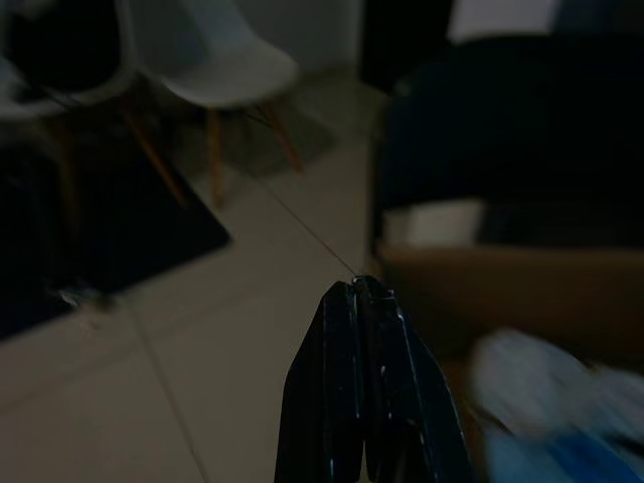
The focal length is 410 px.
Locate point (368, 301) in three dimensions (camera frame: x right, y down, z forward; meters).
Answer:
(0.008, 0.013, 0.086)

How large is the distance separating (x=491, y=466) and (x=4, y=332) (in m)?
1.087

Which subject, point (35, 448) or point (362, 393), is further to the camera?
point (35, 448)

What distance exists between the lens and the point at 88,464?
777 millimetres

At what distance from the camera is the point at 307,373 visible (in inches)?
3.09

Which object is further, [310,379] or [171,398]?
[171,398]

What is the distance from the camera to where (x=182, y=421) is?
2.737 feet

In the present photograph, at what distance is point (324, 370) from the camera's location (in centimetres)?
7.3

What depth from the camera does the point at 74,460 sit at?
78.1 centimetres

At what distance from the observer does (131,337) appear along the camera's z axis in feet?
3.138

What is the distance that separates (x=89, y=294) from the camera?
1029mm

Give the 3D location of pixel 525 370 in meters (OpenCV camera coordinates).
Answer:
(0.171, 0.114, 0.356)

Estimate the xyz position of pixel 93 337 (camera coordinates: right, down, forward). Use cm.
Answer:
(-55.0, 23.0, 95.3)

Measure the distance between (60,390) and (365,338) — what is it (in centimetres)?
101.9

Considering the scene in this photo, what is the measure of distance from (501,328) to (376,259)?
163 mm

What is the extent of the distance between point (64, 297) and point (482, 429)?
102.6 centimetres

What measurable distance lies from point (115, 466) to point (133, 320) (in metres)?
0.325

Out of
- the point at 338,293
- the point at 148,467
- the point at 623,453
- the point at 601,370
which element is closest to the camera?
the point at 338,293

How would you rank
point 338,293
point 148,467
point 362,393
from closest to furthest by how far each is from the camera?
1. point 362,393
2. point 338,293
3. point 148,467

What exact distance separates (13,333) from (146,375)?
353mm

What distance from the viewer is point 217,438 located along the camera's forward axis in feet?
2.676

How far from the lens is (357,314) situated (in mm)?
85

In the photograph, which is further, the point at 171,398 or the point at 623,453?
the point at 171,398
